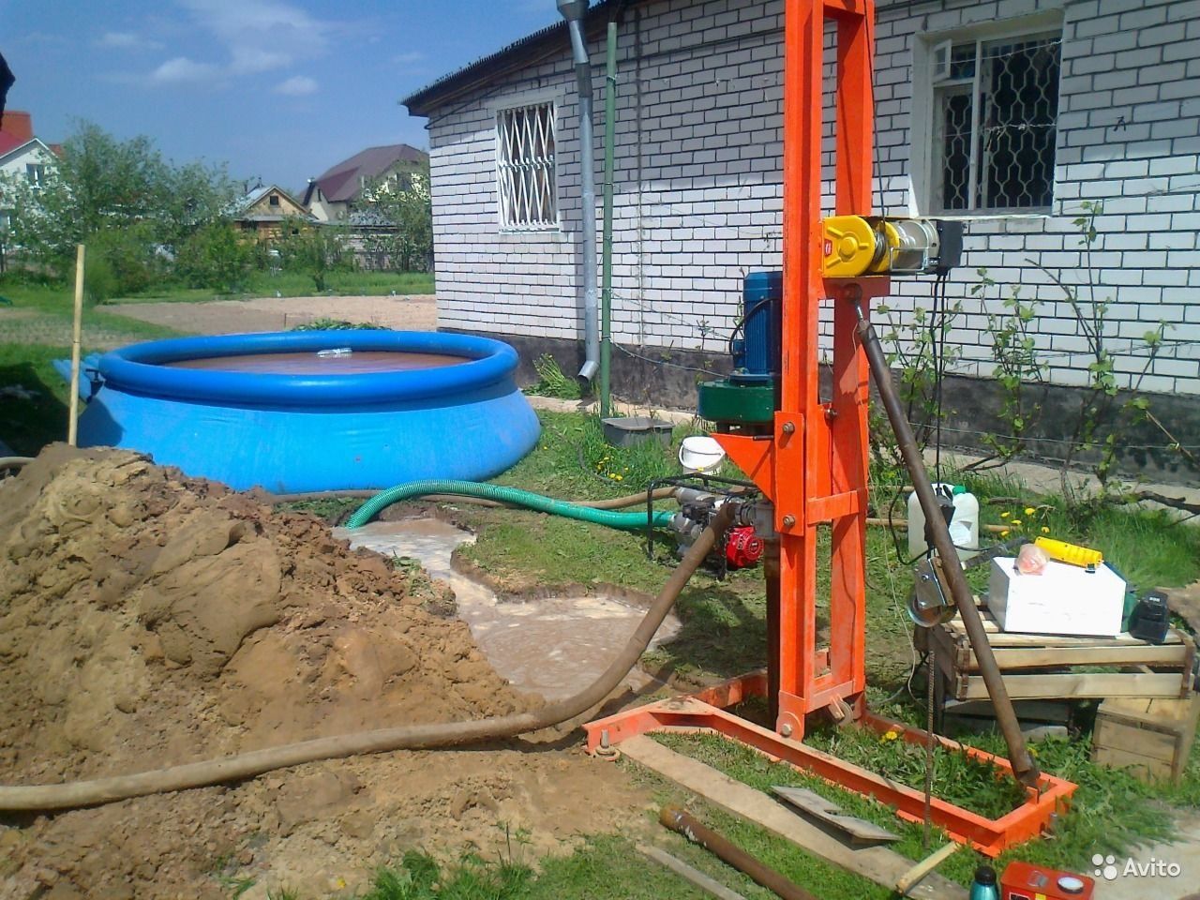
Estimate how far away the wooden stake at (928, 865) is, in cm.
278.3
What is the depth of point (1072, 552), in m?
3.627
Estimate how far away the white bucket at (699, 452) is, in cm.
482.0
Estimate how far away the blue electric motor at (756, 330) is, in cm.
346.1
